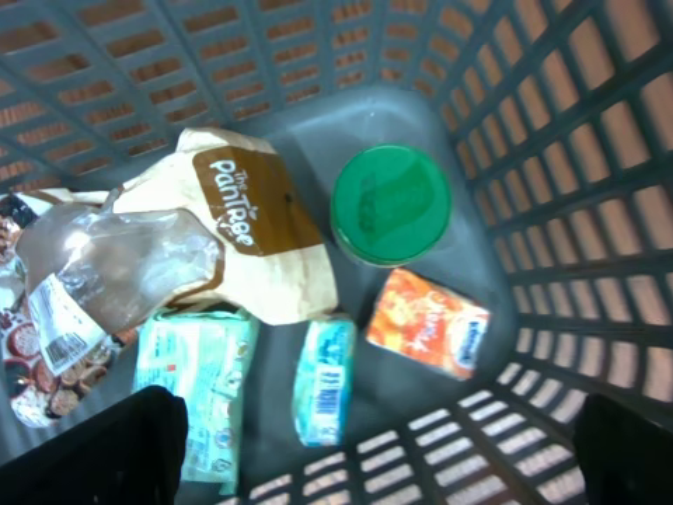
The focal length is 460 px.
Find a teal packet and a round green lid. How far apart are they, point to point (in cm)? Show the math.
Teal packet: pixel (324, 376), depth ≈ 26.8 cm
Round green lid: pixel (393, 191), depth ≈ 24.6 cm
Offset across the image ≈ 11.3 cm
Depth offset = 26.8 − 24.6 = 2.2 cm
Distance = √(offset across the image² + depth offset²) = √(11.3² + 2.2²) = 11.5 cm
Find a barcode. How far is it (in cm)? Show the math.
Location: (65, 348)
Edge pixels: (49, 356), (83, 340)
Size in pixels = √((83 − 49)² + (356 − 340)²) = 38 px
True size ≈ 2.1 cm
Depth = focal length × true size / size in pixels = 460 × 2.1 / 38 = 25.4 cm
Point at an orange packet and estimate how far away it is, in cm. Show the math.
Location: (426, 324)
Edge pixels: (377, 301), (478, 343)
Size in pixels = √((478 − 377)² + (343 − 301)²) = 109 px
True size ≈ 7.2 cm
Depth = focal length × true size / size in pixels = 460 × 7.2 / 109 = 30.4 cm
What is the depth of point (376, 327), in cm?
29.5
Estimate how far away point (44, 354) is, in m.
0.256
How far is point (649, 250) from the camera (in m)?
0.186
